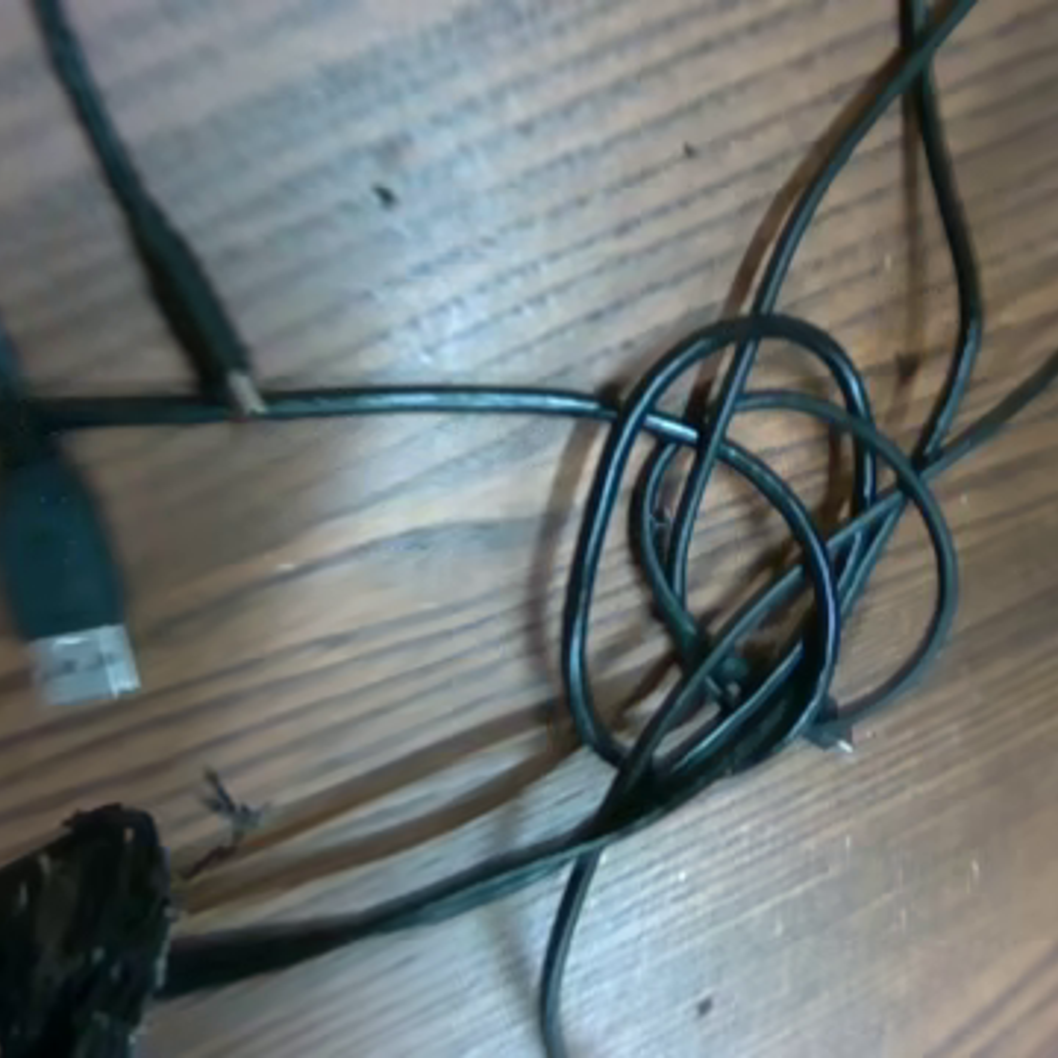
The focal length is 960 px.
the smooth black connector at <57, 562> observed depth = 149 mm
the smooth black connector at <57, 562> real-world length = 41 mm
